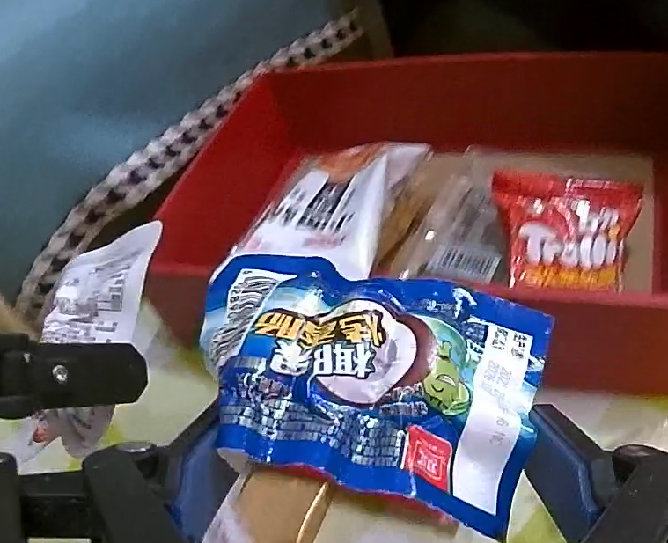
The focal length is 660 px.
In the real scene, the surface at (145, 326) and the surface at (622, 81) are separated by 33.5 cm, point to point.
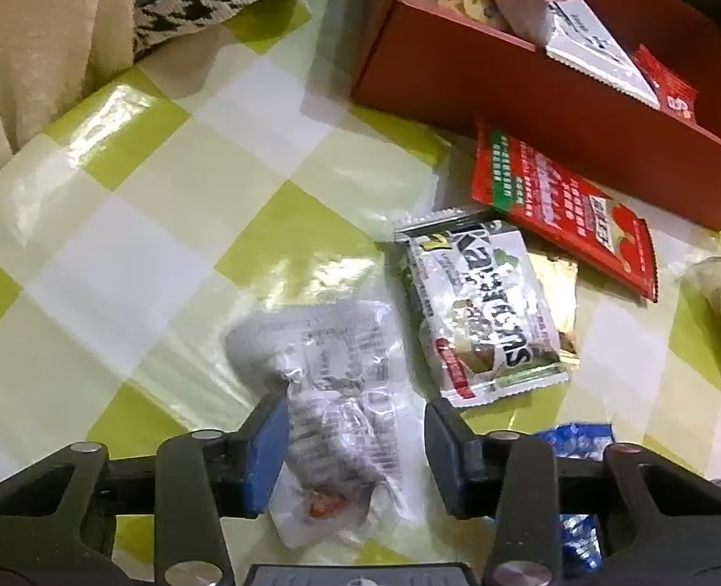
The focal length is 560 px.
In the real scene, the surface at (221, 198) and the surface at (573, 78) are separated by 18.1 cm, point to point.
